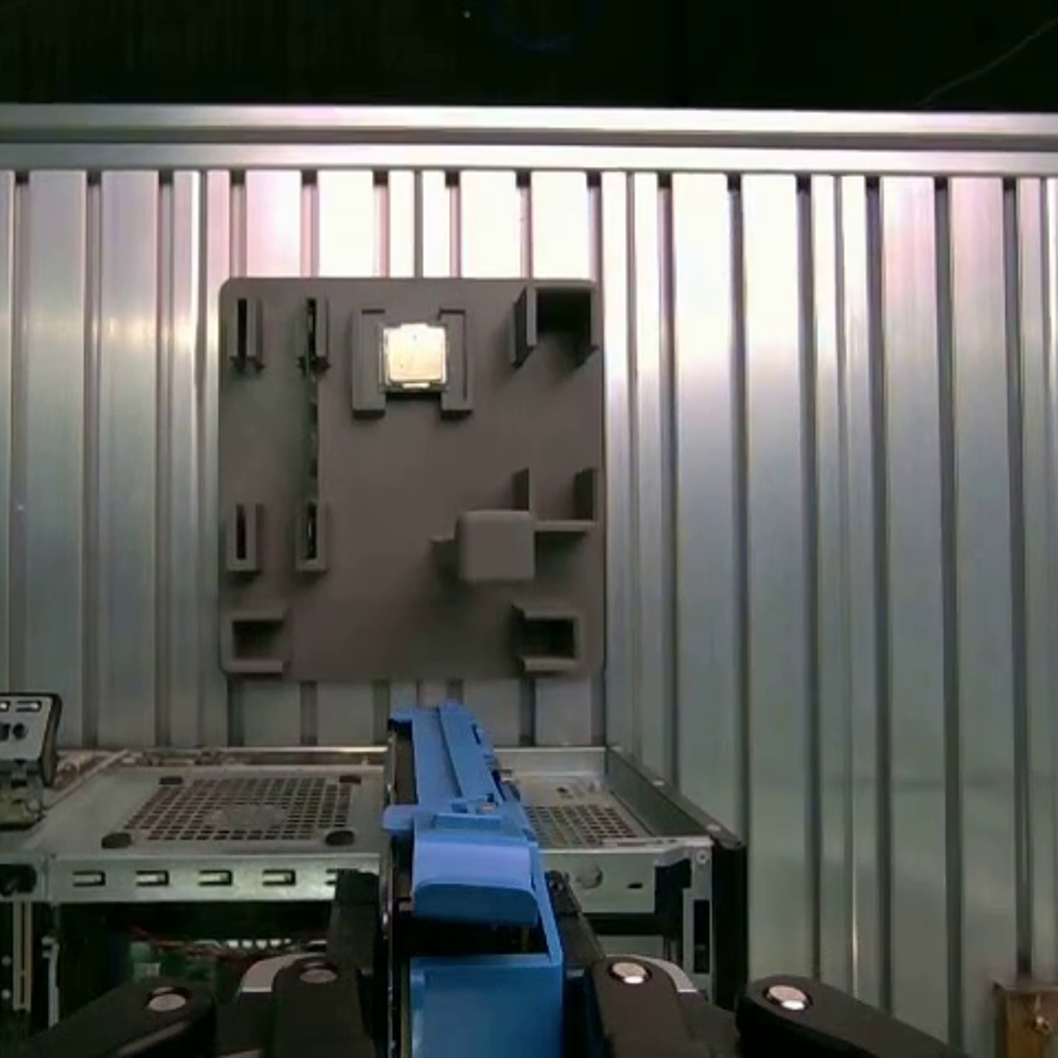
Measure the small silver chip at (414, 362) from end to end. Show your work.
Real size ≈ 3.4 cm
Edges: (414, 325), (414, 389)
Size in the image = 389 - 325 = 64 px
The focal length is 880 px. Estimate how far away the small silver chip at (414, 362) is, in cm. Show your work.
Distance from the camera = focal length · real size / size in the image = 880 · 3.4 / 64 = 46.8 cm
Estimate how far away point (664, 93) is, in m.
1.30
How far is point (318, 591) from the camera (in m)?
0.47
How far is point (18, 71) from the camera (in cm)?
129.1
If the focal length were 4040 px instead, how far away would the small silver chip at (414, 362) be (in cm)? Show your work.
Distance from the camera = focal length · real size / size in the image = 4040 · 3.4 / 64 = 214.6 cm
